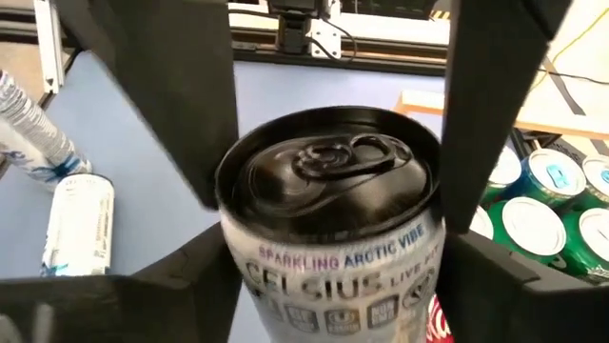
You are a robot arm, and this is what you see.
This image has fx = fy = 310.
closest to claw, the silver can at (36, 147) or the black-topped can at (333, 225): the black-topped can
